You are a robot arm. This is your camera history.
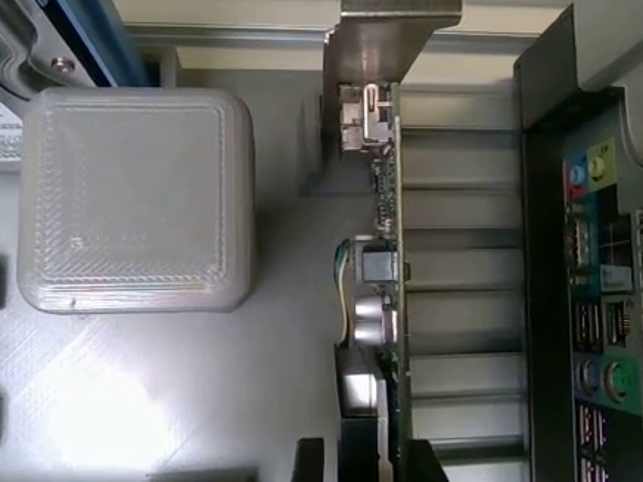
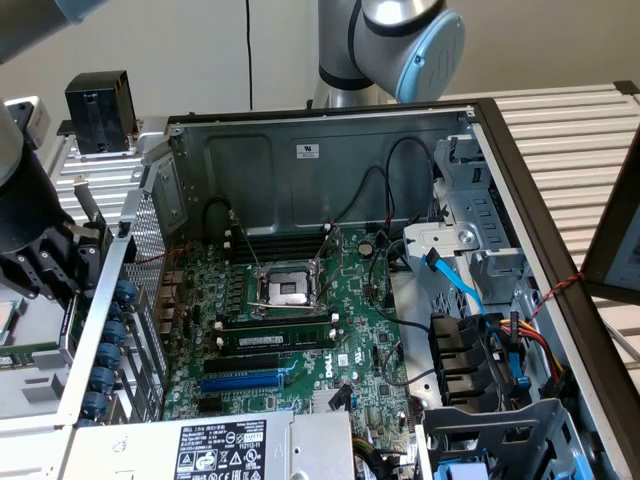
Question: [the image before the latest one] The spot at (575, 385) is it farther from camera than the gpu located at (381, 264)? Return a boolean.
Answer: True

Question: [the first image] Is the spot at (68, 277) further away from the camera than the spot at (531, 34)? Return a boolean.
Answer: False

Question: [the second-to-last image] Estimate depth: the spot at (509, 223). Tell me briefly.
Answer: Estimated at 225 mm.

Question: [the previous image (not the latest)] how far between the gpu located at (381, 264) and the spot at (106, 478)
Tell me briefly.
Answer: It comes to 131 mm.

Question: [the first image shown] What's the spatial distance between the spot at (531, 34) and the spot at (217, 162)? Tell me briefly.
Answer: That's roughly 209 mm.

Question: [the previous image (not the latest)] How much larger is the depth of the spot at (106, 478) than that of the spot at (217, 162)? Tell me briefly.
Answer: 124 mm, approximately.

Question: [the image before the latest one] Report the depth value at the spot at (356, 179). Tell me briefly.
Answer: Close to 215 mm.

